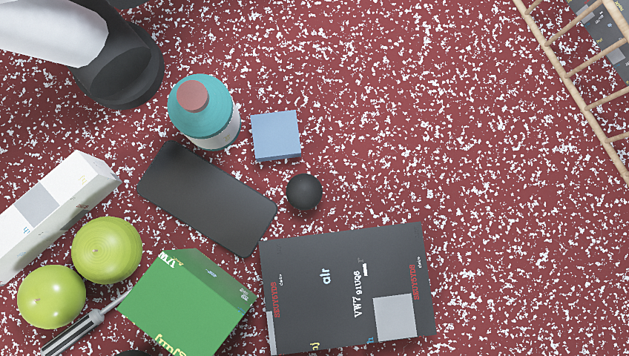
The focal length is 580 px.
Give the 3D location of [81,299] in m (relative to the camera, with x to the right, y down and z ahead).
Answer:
(-0.256, 0.134, 0.645)

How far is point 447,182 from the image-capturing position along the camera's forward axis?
706 mm

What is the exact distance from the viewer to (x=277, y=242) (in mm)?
663

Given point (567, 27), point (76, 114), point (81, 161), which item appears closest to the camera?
point (81, 161)

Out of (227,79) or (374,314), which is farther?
(227,79)

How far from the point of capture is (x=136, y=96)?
675 millimetres

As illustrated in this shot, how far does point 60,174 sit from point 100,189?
0.183ft

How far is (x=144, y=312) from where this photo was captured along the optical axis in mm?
517

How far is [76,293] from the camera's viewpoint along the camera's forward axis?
0.637 m

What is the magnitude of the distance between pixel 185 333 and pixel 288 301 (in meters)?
0.163

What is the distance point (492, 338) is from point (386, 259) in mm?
161

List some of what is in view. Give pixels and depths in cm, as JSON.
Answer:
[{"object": "block", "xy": [275, 136], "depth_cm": 67.6}, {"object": "bottle", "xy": [204, 112], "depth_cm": 58.5}, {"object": "box", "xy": [187, 302], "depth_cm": 51.9}, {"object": "phone", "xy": [207, 199], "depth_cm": 68.9}]

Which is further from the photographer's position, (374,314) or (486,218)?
(486,218)

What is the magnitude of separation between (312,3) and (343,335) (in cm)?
40.1

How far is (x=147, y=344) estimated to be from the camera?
67.7cm

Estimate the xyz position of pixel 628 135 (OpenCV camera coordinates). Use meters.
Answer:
(0.352, -0.048, 0.654)

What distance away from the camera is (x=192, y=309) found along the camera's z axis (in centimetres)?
51.9

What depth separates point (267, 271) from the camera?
659 millimetres
